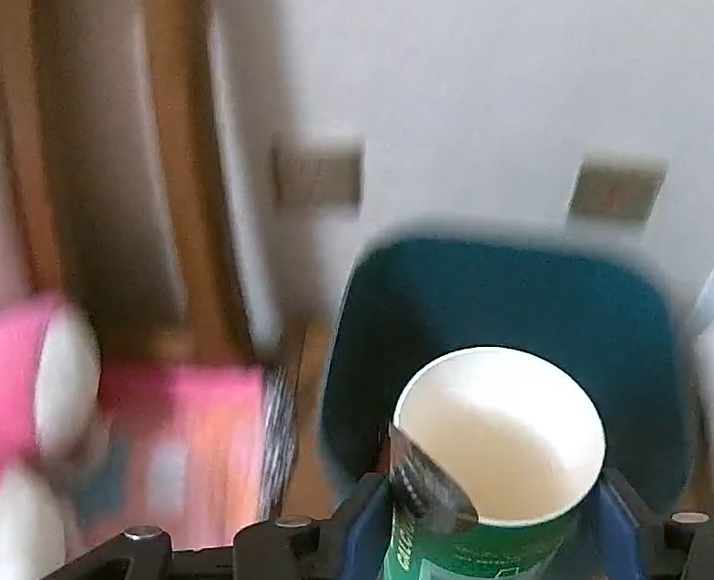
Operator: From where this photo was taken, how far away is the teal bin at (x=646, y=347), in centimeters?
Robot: Somewhere near 45.1 cm.
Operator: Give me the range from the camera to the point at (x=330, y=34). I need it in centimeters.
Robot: I'd estimate 50.6 cm.
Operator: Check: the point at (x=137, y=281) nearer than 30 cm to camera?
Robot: no
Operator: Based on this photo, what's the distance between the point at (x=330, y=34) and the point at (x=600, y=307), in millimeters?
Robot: Best guess: 294 mm.
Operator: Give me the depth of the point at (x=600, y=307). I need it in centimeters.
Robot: That's 47.6 cm.
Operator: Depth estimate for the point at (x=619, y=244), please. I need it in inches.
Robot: Approximately 26.2 in.
